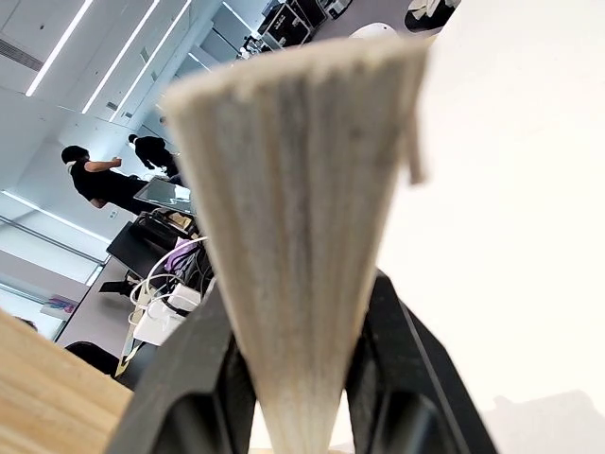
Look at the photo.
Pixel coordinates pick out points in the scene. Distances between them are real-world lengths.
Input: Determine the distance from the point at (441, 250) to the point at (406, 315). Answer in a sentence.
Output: The segment joining the point at (441, 250) and the point at (406, 315) has a length of 8.0 inches.
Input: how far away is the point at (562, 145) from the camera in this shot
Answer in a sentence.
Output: From the lens, the point at (562, 145) is about 8.3 inches away.
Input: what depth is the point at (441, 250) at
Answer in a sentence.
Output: The point at (441, 250) sits 9.6 inches from the camera.
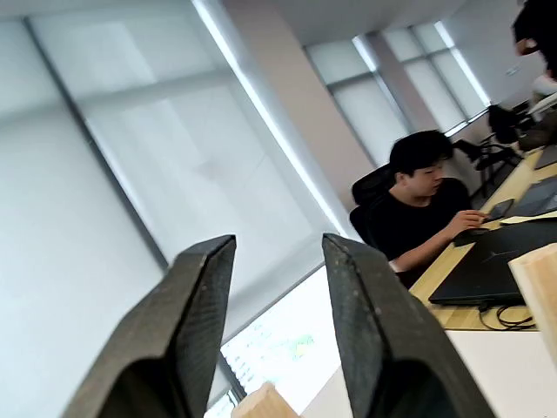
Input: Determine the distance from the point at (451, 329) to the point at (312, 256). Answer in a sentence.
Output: The segment joining the point at (451, 329) and the point at (312, 256) has a length of 51.7 inches.
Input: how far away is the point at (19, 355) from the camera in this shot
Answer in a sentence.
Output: From the lens, the point at (19, 355) is about 42.0 inches away.
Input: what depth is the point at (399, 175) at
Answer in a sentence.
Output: The point at (399, 175) sits 43.0 inches from the camera.
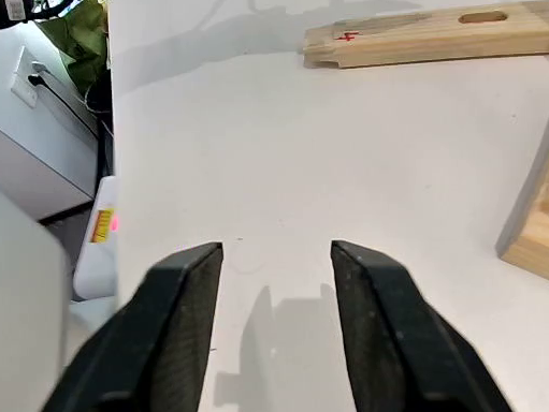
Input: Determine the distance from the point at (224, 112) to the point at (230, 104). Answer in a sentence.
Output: The segment joining the point at (224, 112) and the point at (230, 104) has a length of 0.4 inches.
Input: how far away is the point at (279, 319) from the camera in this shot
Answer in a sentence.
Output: From the lens, the point at (279, 319) is about 7.1 inches away.
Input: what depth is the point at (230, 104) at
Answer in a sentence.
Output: The point at (230, 104) sits 11.5 inches from the camera.
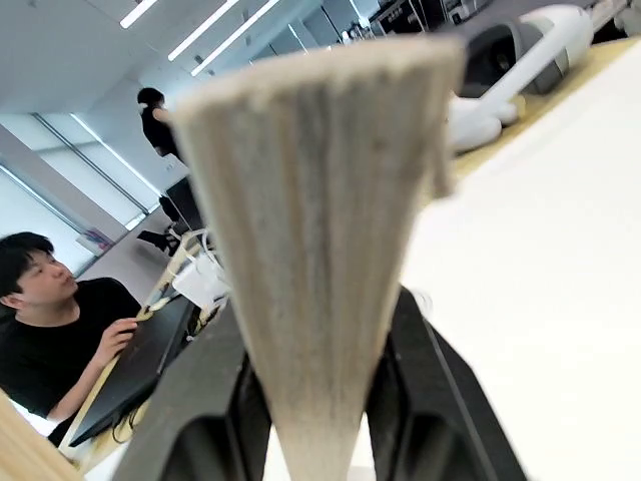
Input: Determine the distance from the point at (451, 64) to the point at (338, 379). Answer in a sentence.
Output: The segment joining the point at (451, 64) and the point at (338, 379) has a length of 2.2 inches.
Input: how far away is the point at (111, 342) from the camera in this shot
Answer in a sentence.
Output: From the lens, the point at (111, 342) is about 33.3 inches away.
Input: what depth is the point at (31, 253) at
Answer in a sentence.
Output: The point at (31, 253) sits 35.2 inches from the camera.
